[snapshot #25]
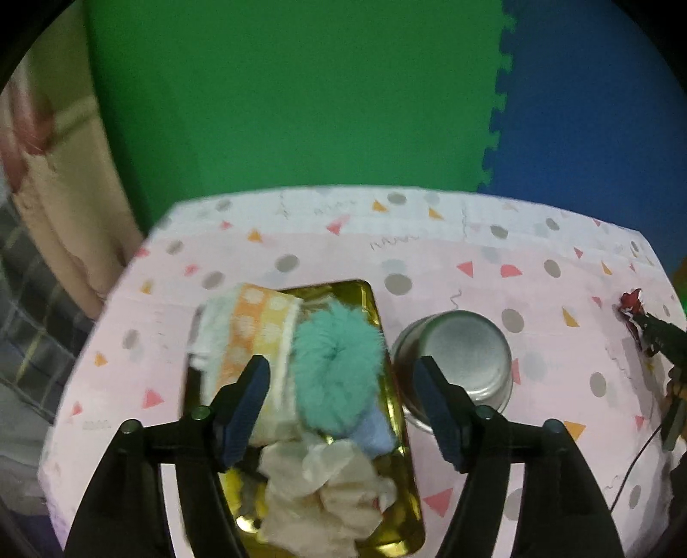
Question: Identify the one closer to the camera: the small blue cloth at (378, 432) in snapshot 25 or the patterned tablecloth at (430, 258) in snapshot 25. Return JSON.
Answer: {"answer": "small blue cloth"}

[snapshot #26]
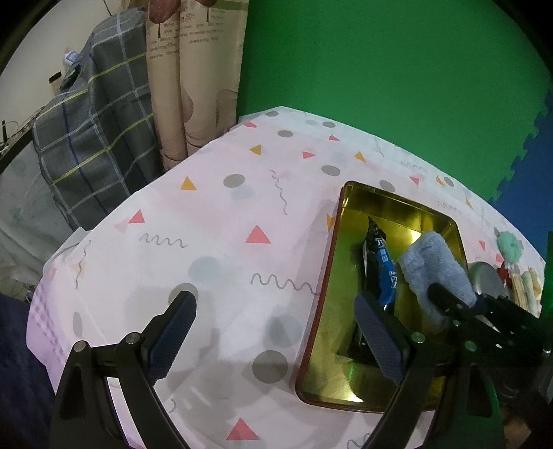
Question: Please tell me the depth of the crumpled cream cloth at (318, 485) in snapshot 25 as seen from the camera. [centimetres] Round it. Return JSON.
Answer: {"answer_cm": 12}

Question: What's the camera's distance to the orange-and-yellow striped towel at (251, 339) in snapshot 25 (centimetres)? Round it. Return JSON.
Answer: {"answer_cm": 18}

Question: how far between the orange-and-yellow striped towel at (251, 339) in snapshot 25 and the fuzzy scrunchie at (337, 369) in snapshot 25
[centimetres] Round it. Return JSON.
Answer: {"answer_cm": 7}

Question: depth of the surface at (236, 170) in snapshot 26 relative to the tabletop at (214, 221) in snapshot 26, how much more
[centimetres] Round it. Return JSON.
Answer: {"answer_cm": 6}

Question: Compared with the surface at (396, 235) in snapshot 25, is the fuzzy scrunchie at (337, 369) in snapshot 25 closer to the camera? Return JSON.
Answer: {"answer": true}

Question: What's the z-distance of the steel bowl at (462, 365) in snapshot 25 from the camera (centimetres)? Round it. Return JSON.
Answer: {"answer_cm": 19}

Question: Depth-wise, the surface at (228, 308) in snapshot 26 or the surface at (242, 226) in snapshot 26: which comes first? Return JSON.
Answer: {"answer": "surface at (228, 308) in snapshot 26"}

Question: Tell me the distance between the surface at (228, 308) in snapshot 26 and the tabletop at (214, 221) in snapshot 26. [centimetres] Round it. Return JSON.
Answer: {"answer_cm": 11}

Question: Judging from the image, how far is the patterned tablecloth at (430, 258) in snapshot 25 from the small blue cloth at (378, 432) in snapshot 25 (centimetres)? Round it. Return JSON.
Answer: {"answer_cm": 23}

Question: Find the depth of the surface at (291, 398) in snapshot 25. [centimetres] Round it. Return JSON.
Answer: {"answer_cm": 17}

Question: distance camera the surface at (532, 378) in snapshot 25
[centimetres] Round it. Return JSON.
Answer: {"answer_cm": 21}

